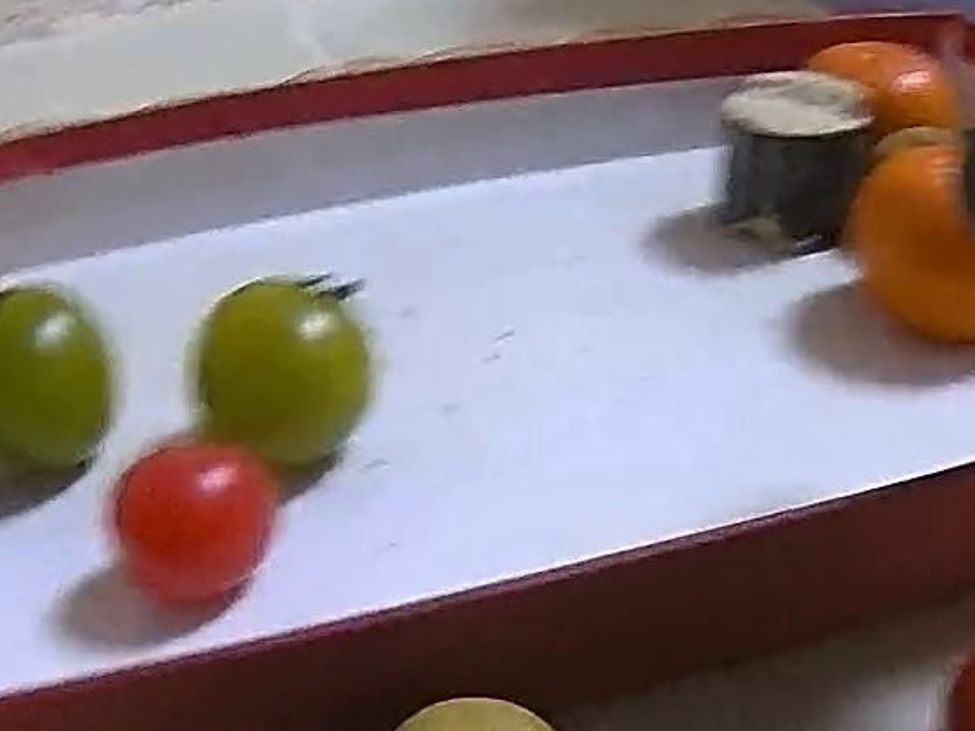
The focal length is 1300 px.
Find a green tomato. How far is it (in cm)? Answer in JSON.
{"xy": [279, 366], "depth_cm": 22.6}
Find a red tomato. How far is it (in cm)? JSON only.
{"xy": [193, 515], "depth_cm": 20.2}
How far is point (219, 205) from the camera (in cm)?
32.2
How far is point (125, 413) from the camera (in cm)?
26.1
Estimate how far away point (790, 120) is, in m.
0.29
